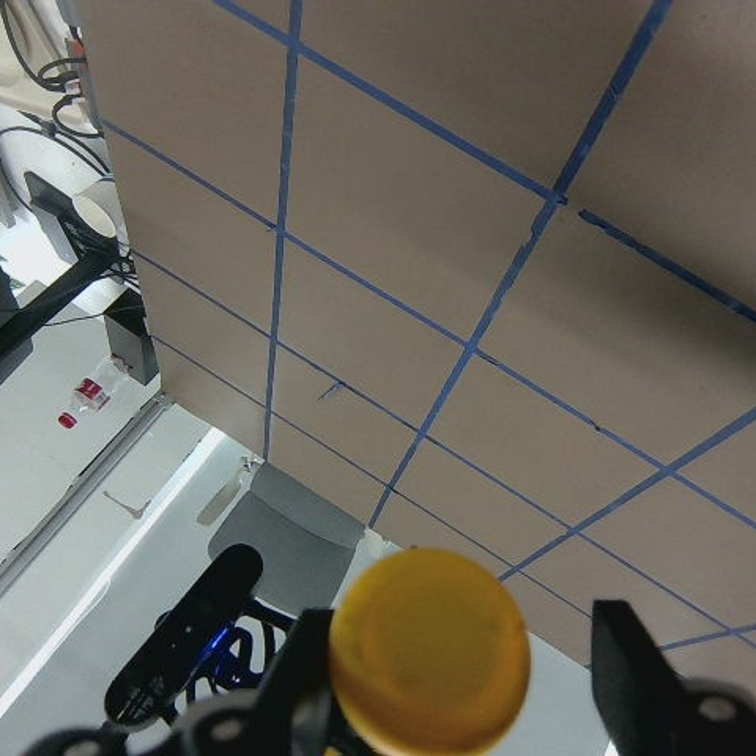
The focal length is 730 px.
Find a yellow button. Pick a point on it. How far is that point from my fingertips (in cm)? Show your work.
Where the fingertips would meet: pixel (462, 643), depth ≈ 16.0 cm
Yellow button: pixel (430, 652), depth ≈ 13.6 cm
Forward = object depth − fingertip depth = 13.6 − 16.0 = -2.4 cm
Right of the fingertips ≈ -0.8 cm
Down from the fingertips ≈ -0.7 cm
Straight-line distance = √(forward² + right² + down²) = √((-2.4)² + (-0.8)² + (-0.7)²) = 2.6 cm
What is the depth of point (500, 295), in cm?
67.9
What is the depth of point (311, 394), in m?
1.05
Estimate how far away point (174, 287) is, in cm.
100.0
